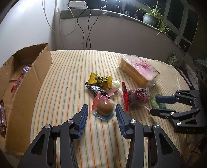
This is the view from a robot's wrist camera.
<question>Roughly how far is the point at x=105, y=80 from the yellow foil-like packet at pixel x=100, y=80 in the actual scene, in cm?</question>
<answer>1.0 centimeters or so.</answer>
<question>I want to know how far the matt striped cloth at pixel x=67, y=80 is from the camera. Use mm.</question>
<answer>Roughly 163 millimeters.</answer>
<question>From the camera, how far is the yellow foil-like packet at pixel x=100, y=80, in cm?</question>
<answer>It's 15.8 centimeters away.</answer>
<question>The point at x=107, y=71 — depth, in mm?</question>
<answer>Roughly 203 millimeters.</answer>
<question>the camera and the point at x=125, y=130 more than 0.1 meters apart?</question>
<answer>No.</answer>
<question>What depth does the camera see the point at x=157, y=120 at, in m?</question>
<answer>It's about 0.128 meters away.</answer>
